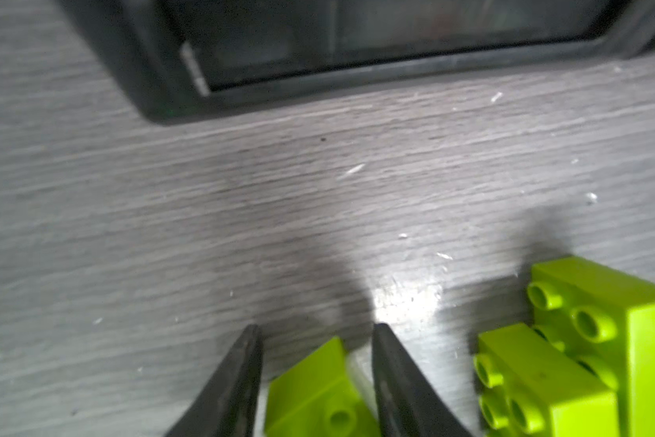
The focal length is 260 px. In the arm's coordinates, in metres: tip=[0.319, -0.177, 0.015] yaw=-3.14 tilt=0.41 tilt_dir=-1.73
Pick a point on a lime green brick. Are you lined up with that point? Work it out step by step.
Lime green brick: at (605, 316)
Where the gripper would land: (311, 341)
Gap right in the image ≈ 0.083 m
Gap up in the image ≈ 0.018 m
Image right, in the arm's axes = (cos(yaw), sin(yaw)) = (cos(-3.14), sin(-3.14)) = (-1.000, -0.002)
Image up, in the arm's axes = (-sin(yaw), cos(yaw)) = (0.002, -1.000)
Move = gap right × image right + gap up × image up = 0.083 × (-1.000, -0.002) + 0.018 × (0.002, -1.000) = (-0.083, -0.018) m
New position = tip + move = (0.319, -0.177) + (-0.083, -0.018) = (0.236, -0.195) m
Distance to move = √((-0.083)² + (-0.018)²) = 0.085 m
Lined up (within 0.02 m)? 0.085 ≥ 0.02, so no
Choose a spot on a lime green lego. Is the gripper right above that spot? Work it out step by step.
Lime green lego: at (542, 398)
Where the gripper would land: (311, 341)
Gap right in the image ≈ 0.064 m
Gap up in the image ≈ -0.004 m
Image right, in the arm's axes = (cos(yaw), sin(yaw)) = (cos(-3.14), sin(-3.14)) = (-1.000, -0.002)
Image up, in the arm's axes = (-sin(yaw), cos(yaw)) = (0.002, -1.000)
Move = gap right × image right + gap up × image up = 0.064 × (-1.000, -0.002) + (-0.004) × (0.002, -1.000) = (-0.064, 0.004) m
New position = tip + move = (0.319, -0.177) + (-0.064, 0.004) = (0.255, -0.173) m
Distance to move = √((-0.064)² + 0.004²) = 0.064 m
Lined up (within 0.02 m)? 0.064 ≥ 0.02, so no
